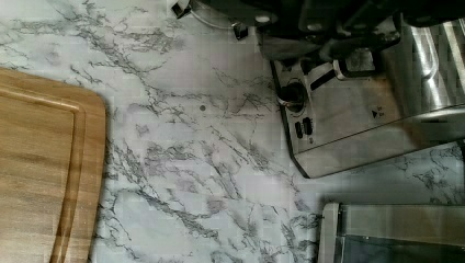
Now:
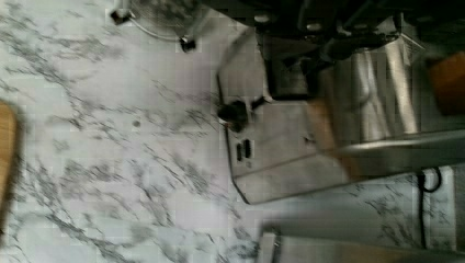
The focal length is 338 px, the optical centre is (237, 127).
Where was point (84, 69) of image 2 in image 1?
[155, 61]
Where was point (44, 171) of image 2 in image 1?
[130, 152]
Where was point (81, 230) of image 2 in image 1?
[166, 203]
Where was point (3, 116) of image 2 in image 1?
[96, 105]
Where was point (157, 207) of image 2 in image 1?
[227, 182]
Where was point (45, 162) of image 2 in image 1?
[130, 144]
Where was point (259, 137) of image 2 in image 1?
[320, 114]
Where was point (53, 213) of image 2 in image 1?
[141, 188]
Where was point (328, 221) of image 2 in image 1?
[379, 193]
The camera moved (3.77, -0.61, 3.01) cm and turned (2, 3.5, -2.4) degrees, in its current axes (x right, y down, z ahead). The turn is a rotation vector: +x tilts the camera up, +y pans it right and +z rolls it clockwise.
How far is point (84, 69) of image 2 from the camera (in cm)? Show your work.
Same point in image 1: (155, 61)
Lens distortion: small
With the camera's turn undone = (155, 61) rotated by (-2, -3.5, 2.4) degrees = (136, 68)
Disparity in x = 136 - 84 = 52 px
Pixels from centre = 136 - 237 = -101 px
Depth = (focal length × move right - pixels from centre × move ahead) / disparity = (338 × 3.77 - (-101) × 3.01) / 52 = (1274.26 - (-304.01)) / 52 = 1578.27 / 52 = 30.4 cm
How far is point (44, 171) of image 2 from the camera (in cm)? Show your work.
Same point in image 1: (130, 152)
Lens distortion: small
With the camera's turn undone = (130, 152) rotated by (-2, -3.5, 2.4) degrees = (105, 160)
Disparity in x = 105 - 44 = 61 px
Pixels from centre = 105 - 237 = -132 px
Depth = (focal length × move right - pixels from centre × move ahead) / disparity = (338 × 3.77 - (-132) × 3.01) / 61 = (1274.26 - (-397.32)) / 61 = 1671.58 / 61 = 27.4 cm
